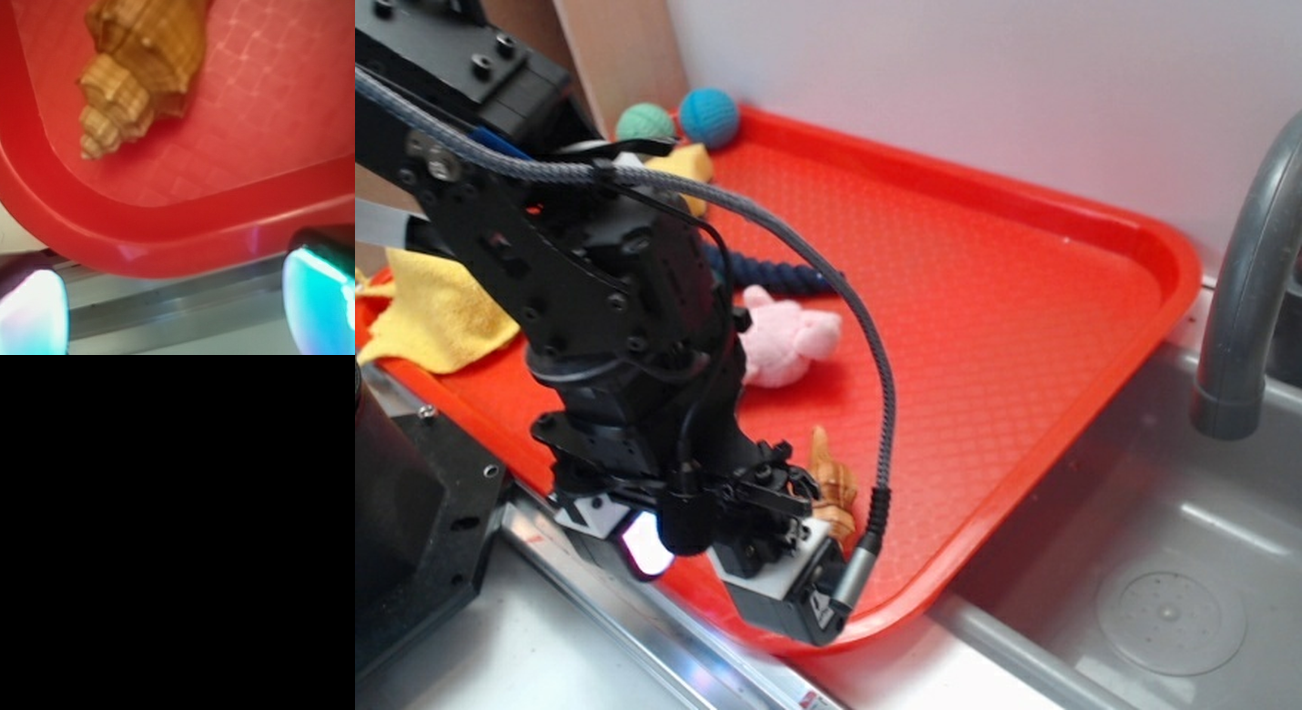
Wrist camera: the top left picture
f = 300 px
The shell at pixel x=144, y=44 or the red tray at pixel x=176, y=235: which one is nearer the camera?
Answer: The shell
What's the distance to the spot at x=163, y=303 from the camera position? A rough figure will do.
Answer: 109 mm
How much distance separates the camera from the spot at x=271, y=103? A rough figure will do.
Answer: 96 mm
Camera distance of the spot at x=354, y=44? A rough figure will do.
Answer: 91 mm
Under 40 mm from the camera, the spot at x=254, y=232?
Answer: No
